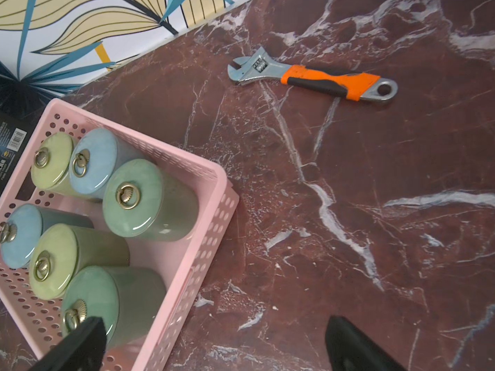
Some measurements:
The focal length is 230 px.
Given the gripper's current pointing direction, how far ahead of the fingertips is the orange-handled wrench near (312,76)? 24.3 cm
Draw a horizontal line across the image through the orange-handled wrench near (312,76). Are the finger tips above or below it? below
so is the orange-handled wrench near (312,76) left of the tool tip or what no
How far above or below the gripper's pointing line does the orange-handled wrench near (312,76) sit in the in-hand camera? 8.1 cm up
